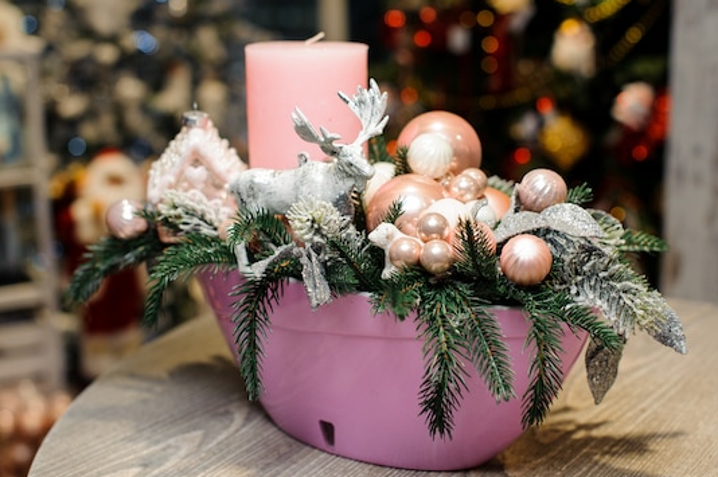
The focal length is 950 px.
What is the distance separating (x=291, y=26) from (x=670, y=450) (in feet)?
8.99

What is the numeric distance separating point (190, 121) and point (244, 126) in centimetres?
217

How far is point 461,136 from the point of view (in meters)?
0.89

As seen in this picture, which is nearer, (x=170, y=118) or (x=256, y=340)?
(x=256, y=340)

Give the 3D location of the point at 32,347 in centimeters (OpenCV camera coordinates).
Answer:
(-82, 27, 239)

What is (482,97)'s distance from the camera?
2604mm

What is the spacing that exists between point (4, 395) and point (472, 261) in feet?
6.06

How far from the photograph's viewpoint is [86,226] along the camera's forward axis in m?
2.46

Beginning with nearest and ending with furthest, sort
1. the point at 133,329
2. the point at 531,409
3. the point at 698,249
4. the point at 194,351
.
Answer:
the point at 531,409
the point at 194,351
the point at 698,249
the point at 133,329

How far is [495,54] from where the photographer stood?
2586 millimetres

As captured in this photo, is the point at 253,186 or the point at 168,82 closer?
the point at 253,186

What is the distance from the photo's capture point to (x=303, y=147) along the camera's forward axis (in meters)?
0.89

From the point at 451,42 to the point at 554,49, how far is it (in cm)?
37

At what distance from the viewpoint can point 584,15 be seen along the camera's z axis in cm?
230

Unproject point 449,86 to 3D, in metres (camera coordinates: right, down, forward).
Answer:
(0.26, -0.43, 2.68)

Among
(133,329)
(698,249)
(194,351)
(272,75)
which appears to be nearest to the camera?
(272,75)

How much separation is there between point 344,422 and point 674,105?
1411mm

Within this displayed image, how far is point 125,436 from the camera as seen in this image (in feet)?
2.86

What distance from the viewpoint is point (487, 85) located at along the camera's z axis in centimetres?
262

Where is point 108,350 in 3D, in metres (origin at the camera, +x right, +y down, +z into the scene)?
(-0.70, 0.31, 2.65)

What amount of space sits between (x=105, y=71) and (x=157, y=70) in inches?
6.2

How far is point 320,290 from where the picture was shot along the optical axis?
723 millimetres

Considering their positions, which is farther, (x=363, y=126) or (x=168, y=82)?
(x=168, y=82)
